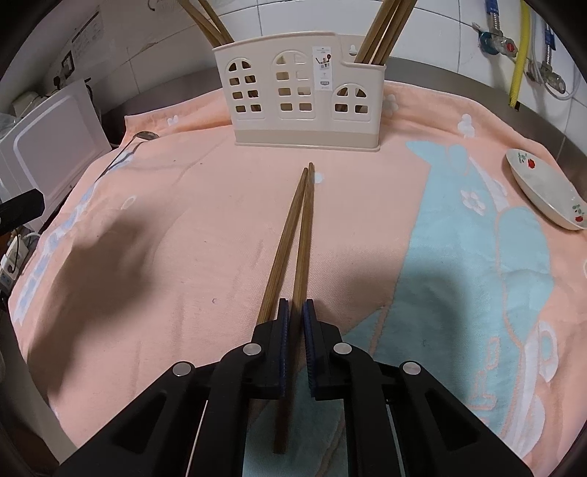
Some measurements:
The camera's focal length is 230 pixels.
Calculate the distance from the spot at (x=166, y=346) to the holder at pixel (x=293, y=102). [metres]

0.259 m

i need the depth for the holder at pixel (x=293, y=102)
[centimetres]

21.5 cm

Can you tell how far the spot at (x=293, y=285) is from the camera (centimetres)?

14.0 cm

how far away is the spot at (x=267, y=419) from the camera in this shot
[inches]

3.6 in

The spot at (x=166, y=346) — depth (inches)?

4.7 in

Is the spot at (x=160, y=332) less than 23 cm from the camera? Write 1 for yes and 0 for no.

1

